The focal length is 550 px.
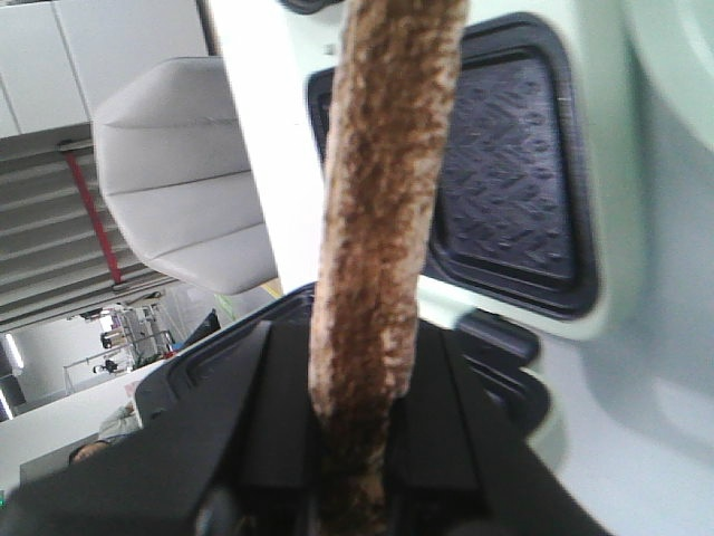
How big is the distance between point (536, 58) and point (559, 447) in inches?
6.36

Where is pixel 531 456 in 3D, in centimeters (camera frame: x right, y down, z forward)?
(2.5, 3.0, 8.0)

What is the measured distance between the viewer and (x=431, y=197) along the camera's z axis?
0.265ft

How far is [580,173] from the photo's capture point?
222mm

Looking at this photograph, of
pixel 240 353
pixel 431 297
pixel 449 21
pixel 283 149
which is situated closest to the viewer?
pixel 449 21

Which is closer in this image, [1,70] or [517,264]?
[517,264]

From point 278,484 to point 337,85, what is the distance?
0.183ft

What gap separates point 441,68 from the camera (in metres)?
0.08

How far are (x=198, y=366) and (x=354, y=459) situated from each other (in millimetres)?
312

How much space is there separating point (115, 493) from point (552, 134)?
211 mm

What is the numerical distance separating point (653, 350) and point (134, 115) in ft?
3.36

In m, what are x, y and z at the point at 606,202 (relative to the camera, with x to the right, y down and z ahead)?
(0.101, -0.017, 0.224)

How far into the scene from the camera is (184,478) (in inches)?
2.64

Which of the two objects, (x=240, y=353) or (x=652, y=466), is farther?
(x=652, y=466)

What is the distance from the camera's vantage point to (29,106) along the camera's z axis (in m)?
2.64

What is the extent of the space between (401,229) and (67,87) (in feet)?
10.06

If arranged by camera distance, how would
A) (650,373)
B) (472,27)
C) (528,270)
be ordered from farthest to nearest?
(650,373) → (528,270) → (472,27)

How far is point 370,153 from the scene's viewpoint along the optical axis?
7.8cm

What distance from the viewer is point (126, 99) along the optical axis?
105.8 centimetres

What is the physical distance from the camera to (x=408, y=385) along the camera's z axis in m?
0.09

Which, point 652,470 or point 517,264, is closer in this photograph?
point 517,264

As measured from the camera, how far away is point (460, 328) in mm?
297

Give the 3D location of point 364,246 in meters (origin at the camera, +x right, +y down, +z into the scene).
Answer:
(0.001, 0.000, 0.081)
